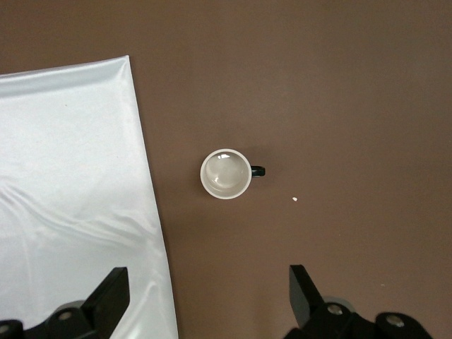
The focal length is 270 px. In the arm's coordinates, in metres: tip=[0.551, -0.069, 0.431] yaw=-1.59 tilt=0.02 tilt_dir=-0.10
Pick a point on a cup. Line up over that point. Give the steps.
Cup: pixel (227, 171)
Where the gripper would land: (220, 178)
Offset right in the image ≈ 0.014 m
Offset up in the image ≈ 0.014 m
Image right, in the arm's axes = (cos(yaw), sin(yaw)) = (cos(-1.59), sin(-1.59)) = (-0.019, -1.000)
Image up, in the arm's axes = (-sin(yaw), cos(yaw)) = (1.000, -0.019)
Move = offset right × image right + offset up × image up = 0.014 × (-0.019, -1.000) + 0.014 × (1.000, -0.019) = (0.014, -0.014) m
New position = tip + move = (0.551, -0.069) + (0.014, -0.014) = (0.565, -0.083) m
Distance to move = √(0.014² + (-0.014)²) = 0.01980 m
Lined up to begin with (within 0.02 m)? 0.01980 < 0.02, so yes
